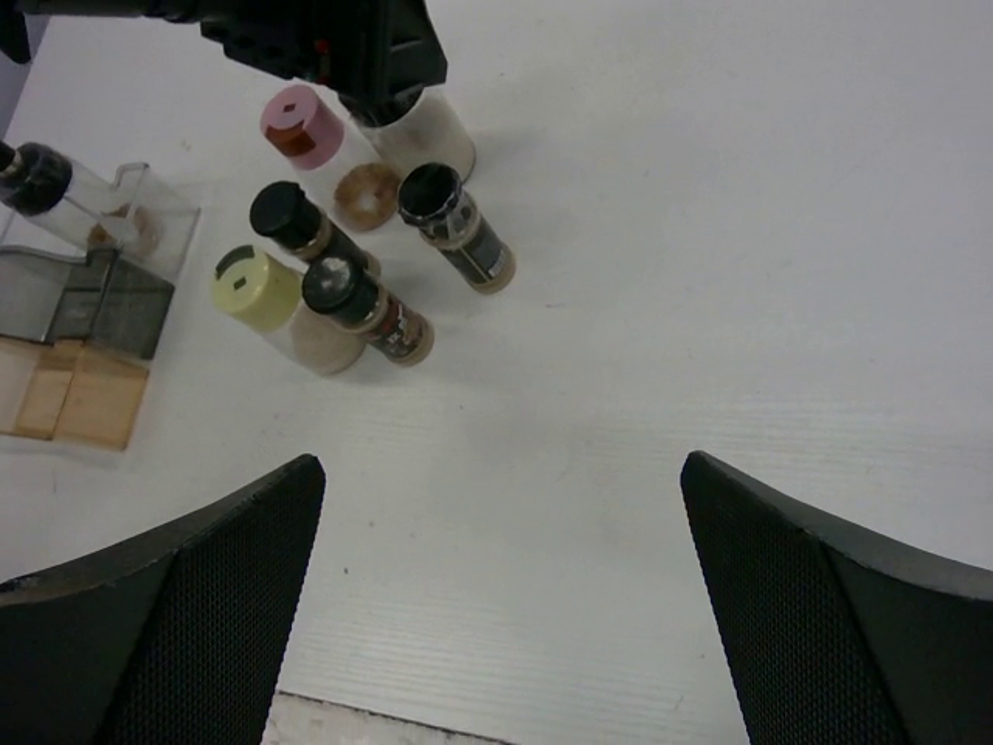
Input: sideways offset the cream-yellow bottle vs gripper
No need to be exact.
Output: Should be 6 in left.
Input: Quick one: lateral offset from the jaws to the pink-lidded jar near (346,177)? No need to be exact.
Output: It comes to 5 in left.
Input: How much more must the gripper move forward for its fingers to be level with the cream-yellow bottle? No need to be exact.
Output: Around 8 in to go.
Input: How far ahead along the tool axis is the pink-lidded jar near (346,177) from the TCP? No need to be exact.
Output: The pink-lidded jar near (346,177) is 12 in ahead.
